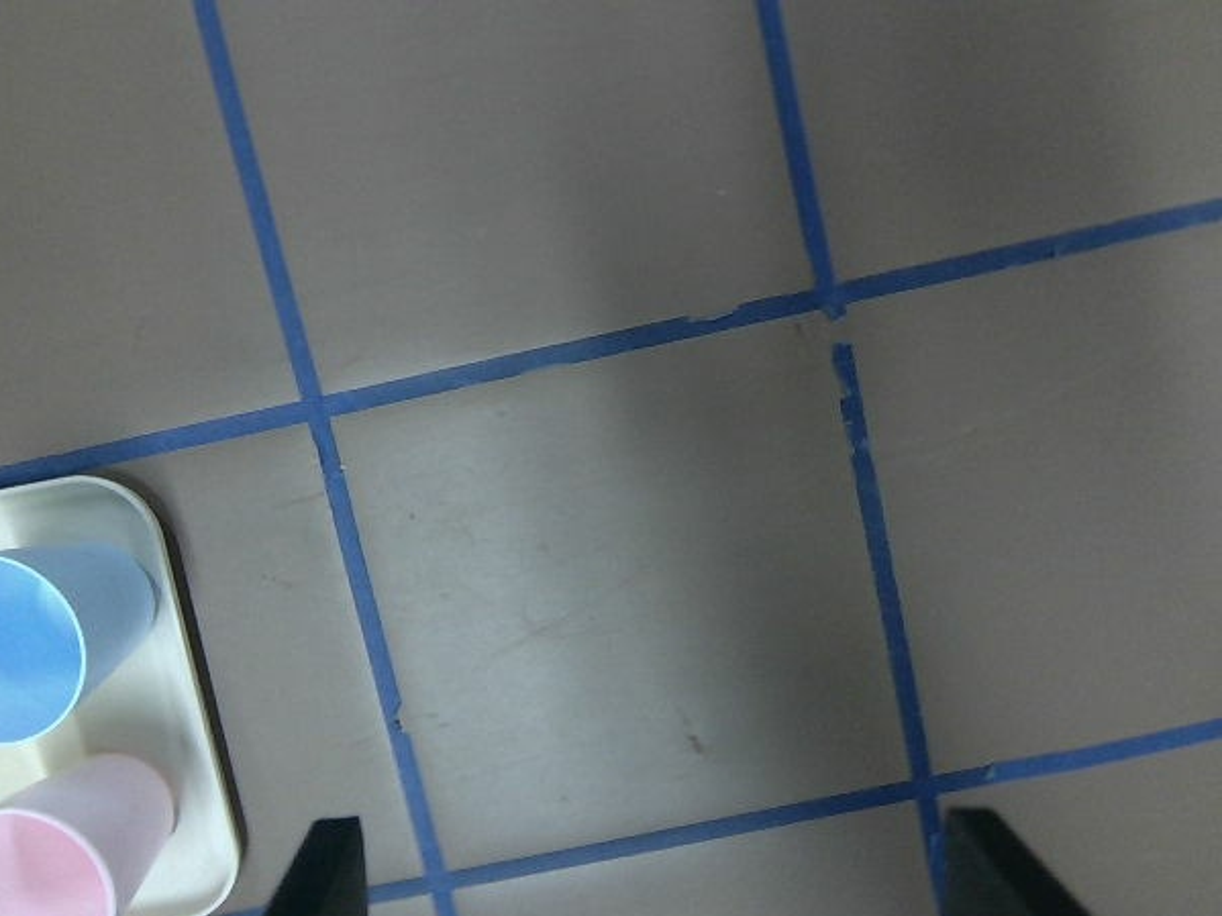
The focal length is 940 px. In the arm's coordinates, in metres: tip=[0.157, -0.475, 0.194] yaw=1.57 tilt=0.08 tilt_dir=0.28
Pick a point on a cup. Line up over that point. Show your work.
Cup: pixel (27, 627)
Going straight down, the gripper lands at: (593, 533)
Offset right in the picture ≈ -0.233 m
Offset up in the picture ≈ -0.038 m
Picture right, in the arm's axes = (cos(yaw), sin(yaw)) = (cos(1.57), sin(1.57)) = (0.001, 1.000)
Picture up, in the arm's axes = (-sin(yaw), cos(yaw)) = (-1.000, 0.001)
Move = offset right × picture right + offset up × picture up = -0.233 × (0.001, 1.000) + (-0.038) × (-1.000, 0.001) = (0.038, -0.233) m
New position = tip + move = (0.157, -0.475) + (0.038, -0.233) = (0.195, -0.708) m
Distance to move = √(0.038² + (-0.233)²) = 0.236 m
Lined up to begin with (within 0.02 m)? 0.236 ≥ 0.02, so no
